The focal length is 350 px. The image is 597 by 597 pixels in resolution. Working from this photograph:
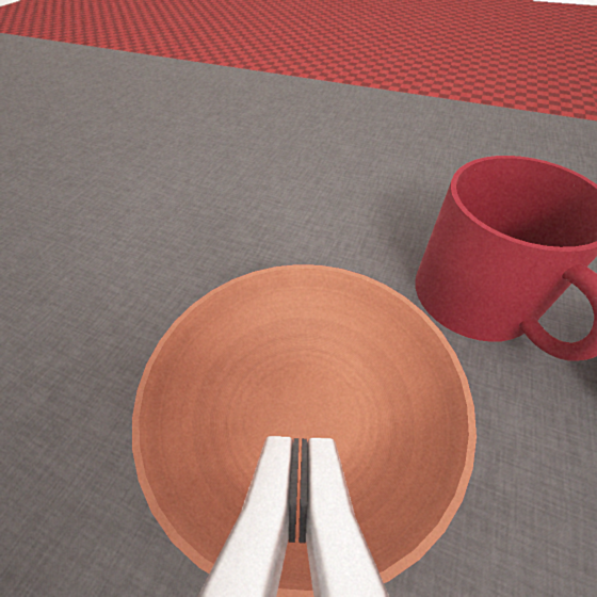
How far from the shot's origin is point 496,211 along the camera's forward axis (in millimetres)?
245

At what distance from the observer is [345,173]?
351 mm

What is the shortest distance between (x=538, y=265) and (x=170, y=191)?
30.5 centimetres

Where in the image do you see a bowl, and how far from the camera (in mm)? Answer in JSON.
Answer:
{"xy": [305, 385], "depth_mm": 208}

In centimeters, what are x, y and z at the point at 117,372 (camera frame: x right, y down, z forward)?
(-11.3, 4.6, 21.9)

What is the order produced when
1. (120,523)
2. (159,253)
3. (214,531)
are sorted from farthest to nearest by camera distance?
1. (159,253)
2. (120,523)
3. (214,531)

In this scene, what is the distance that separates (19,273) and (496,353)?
13.84 inches

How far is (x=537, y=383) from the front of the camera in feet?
0.691

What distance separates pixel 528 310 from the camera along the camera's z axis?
0.202 m

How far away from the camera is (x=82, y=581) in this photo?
0.512 feet

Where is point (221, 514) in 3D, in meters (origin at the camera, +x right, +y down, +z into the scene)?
(-0.034, 0.094, 0.152)

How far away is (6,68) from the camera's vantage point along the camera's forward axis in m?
0.541

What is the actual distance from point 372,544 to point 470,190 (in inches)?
8.24

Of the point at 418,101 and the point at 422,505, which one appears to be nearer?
the point at 422,505

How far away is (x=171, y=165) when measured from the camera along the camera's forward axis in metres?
0.365

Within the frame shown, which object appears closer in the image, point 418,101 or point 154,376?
point 154,376

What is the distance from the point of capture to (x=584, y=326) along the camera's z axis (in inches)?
9.25

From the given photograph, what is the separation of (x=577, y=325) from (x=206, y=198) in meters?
0.311

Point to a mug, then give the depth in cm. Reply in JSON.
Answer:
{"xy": [506, 271], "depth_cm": 18.2}
